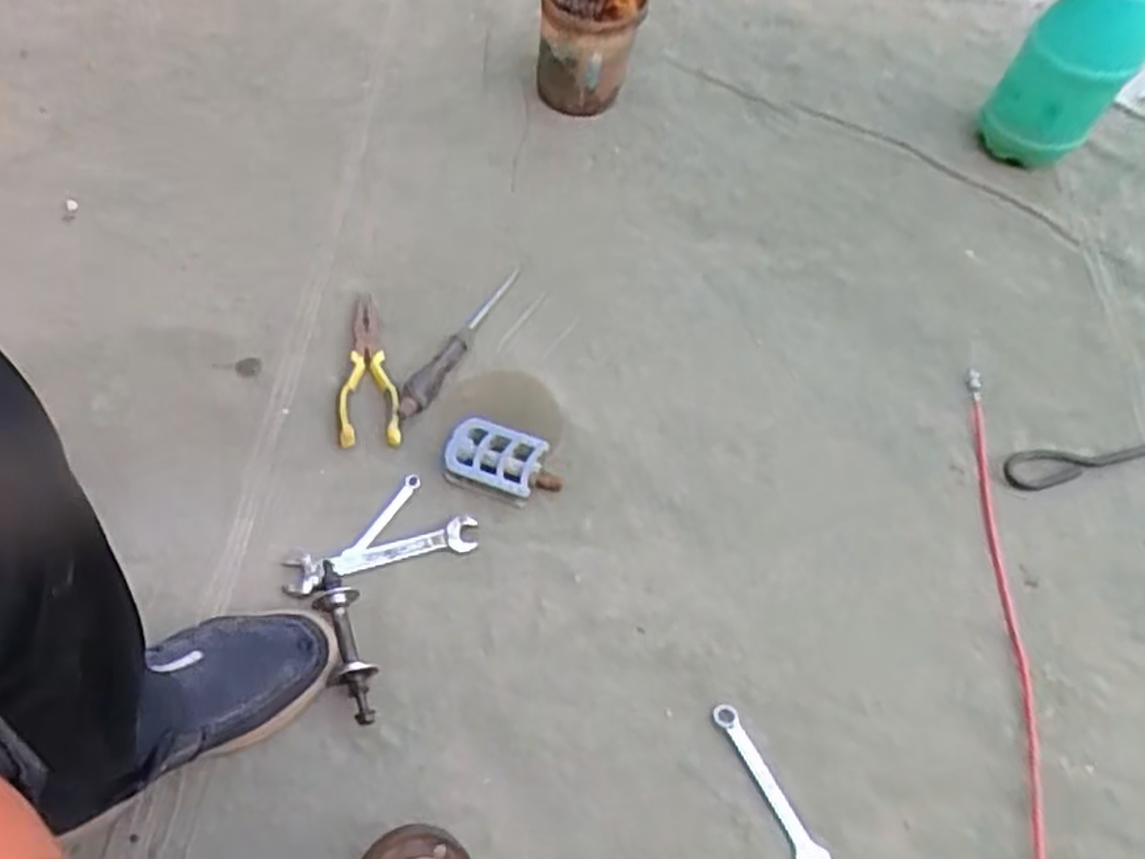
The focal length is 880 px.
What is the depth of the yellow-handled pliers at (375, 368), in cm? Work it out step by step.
Edge pixels: (363, 294), (398, 446)
Actual span parallel to the image plane ≈ 15.8 cm
Apparent span = sqrt((398 - 363)^2 + (446 - 294)^2) = 156 px
Depth = focal length * actual span / apparent span = 880 * 15.8 / 156 = 89.1 cm
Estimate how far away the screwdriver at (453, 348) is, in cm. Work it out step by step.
Edge pixels: (518, 277), (398, 399)
Actual span parallel to the image plane ≈ 17.3 cm
Apparent span = sqrt((518 - 398)^2 + (399 - 277)^2) = 171 px
Depth = focal length * actual span / apparent span = 880 * 17.3 / 171 = 89.0 cm
